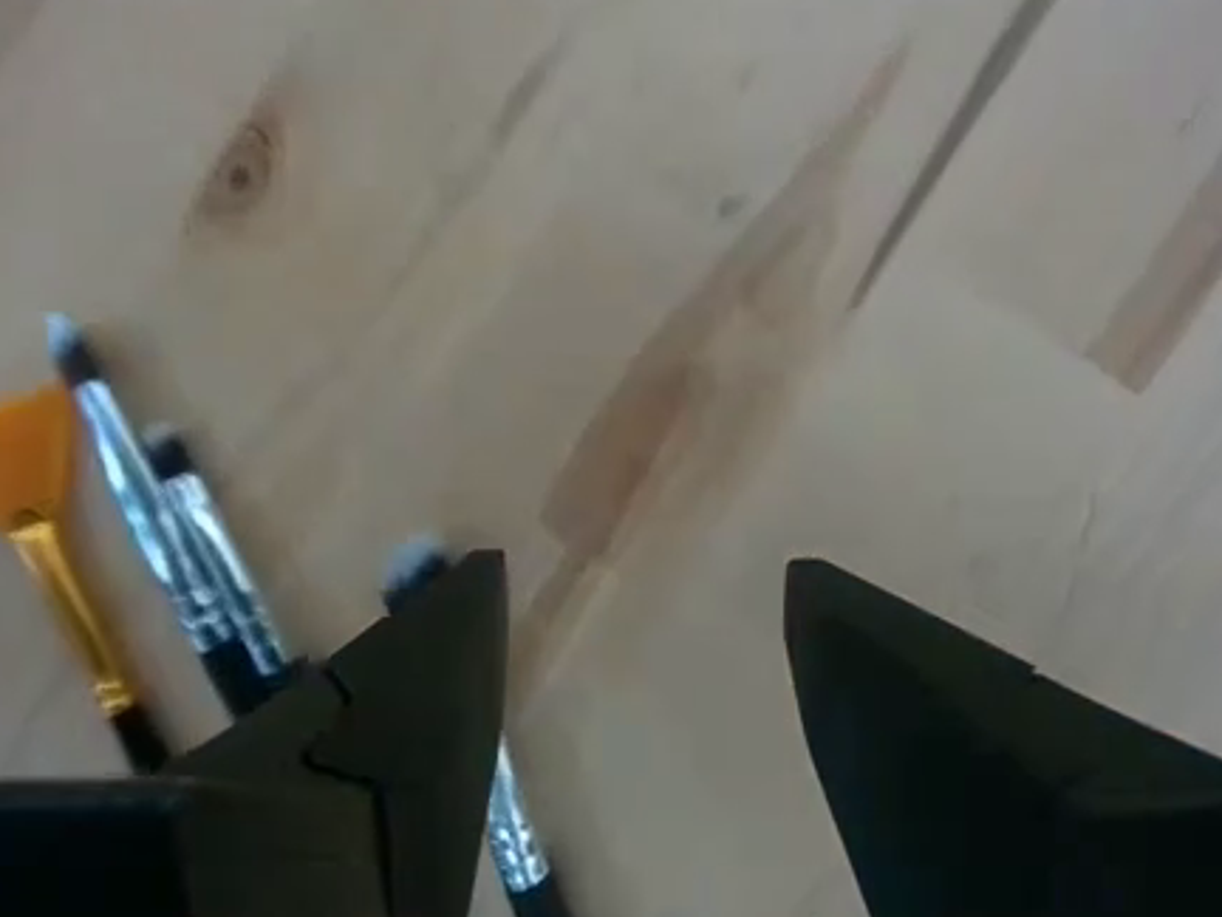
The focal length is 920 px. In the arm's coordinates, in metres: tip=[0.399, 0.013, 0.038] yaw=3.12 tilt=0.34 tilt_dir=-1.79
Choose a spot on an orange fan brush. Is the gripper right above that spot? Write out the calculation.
Orange fan brush: at (9, 468)
Spot straight below the gripper: (622, 559)
Gap right in the image ≈ -0.088 m
Gap up in the image ≈ 0.014 m
Image right, in the arm's axes = (cos(yaw), sin(yaw)) = (cos(3.12), sin(3.12)) = (-1.000, 0.022)
Image up, in the arm's axes = (-sin(yaw), cos(yaw)) = (-0.022, -1.000)
Move = gap right · image right + gap up · image up = -0.088 · (-1.000, 0.022) + 0.014 · (-0.022, -1.000) = (0.088, -0.016) m
Target = tip + move = (0.399, 0.013) + (0.088, -0.016) = (0.487, -0.003) m
Distance to move = √(0.088² + (-0.016)²) = 0.089 m
Lined up (within 0.02 m)? 0.089 ≥ 0.02, so no
